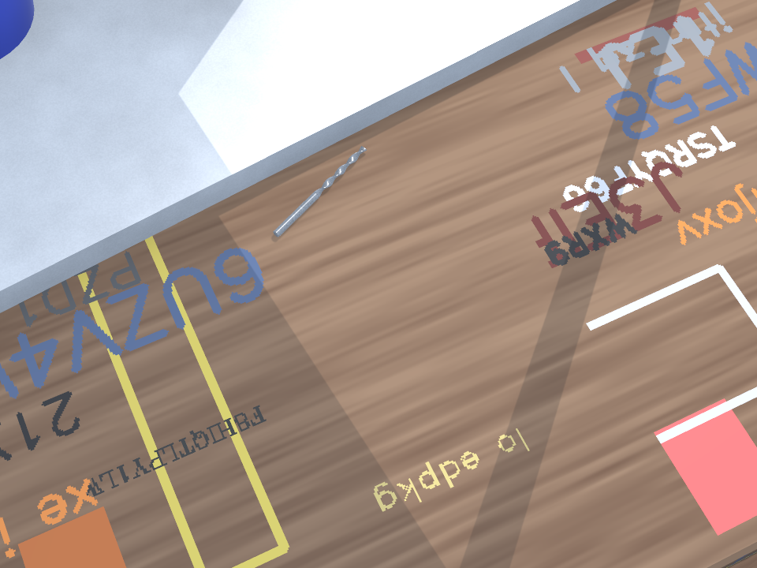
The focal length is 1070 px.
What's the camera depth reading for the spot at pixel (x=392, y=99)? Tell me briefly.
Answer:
About 44 centimetres from the camera.
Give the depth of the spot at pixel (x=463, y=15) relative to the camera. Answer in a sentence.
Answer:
That's 45 centimetres.
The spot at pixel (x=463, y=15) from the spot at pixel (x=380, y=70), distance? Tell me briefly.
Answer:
Close to 5 centimetres.
